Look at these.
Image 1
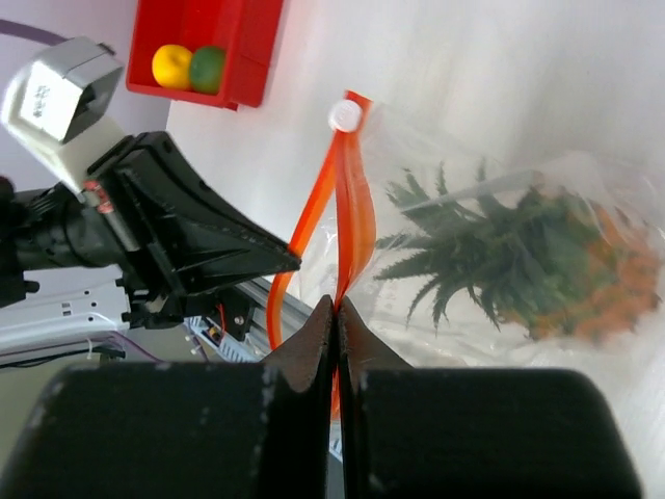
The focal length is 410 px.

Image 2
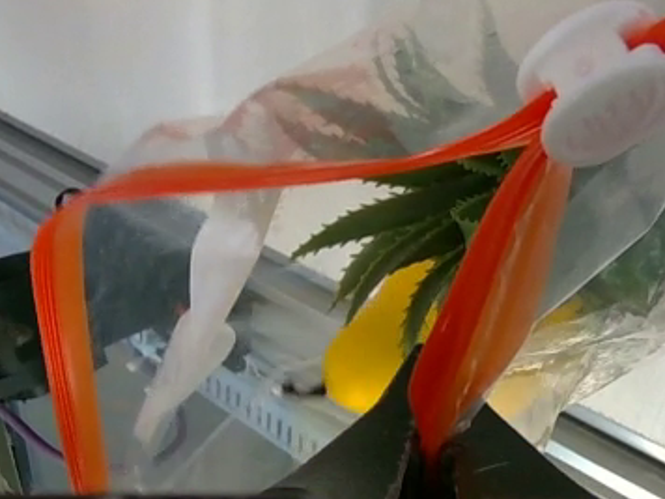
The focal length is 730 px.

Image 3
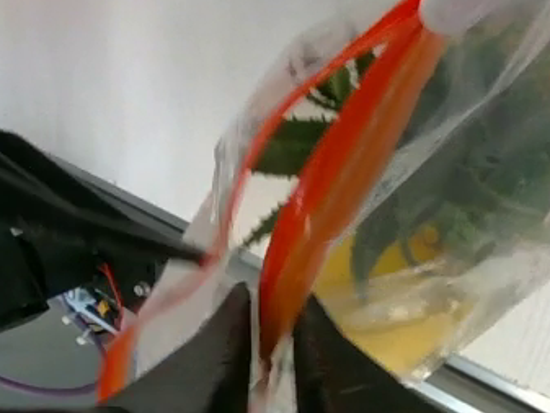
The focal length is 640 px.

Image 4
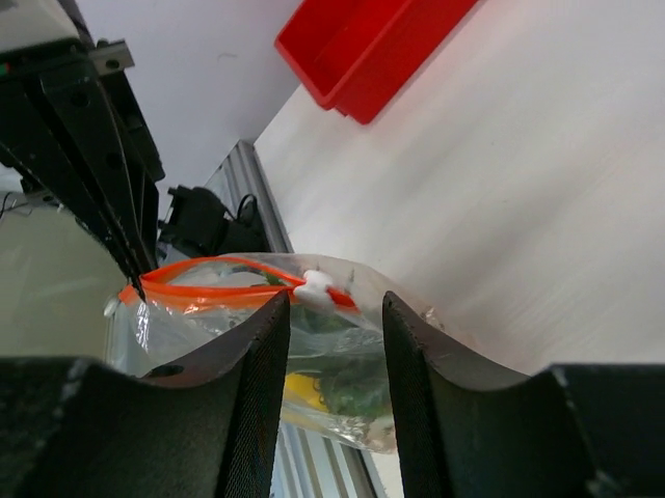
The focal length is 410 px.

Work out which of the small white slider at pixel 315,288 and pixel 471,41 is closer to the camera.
small white slider at pixel 315,288
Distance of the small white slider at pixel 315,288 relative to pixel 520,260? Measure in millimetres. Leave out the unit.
233
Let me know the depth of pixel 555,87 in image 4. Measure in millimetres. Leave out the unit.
371
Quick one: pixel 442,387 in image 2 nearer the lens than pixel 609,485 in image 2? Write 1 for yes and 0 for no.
1
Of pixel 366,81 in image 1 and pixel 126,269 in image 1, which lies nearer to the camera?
pixel 126,269 in image 1
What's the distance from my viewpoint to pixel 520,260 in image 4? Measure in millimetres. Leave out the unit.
327
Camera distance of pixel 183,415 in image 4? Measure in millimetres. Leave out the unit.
52
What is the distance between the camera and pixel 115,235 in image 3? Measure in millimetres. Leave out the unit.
168
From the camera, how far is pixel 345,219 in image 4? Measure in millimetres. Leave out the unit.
512
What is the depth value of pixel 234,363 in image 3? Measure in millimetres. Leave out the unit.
114
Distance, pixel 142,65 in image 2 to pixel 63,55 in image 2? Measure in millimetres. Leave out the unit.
98
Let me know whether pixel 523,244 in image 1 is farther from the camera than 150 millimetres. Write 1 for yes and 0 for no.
1
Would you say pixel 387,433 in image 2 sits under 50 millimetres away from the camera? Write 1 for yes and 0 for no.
0
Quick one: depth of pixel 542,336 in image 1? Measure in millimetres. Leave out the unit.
360
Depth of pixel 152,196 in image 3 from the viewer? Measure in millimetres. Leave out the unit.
517
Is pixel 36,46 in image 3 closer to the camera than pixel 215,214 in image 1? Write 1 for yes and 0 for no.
0
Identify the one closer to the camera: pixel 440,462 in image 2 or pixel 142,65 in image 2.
pixel 440,462 in image 2
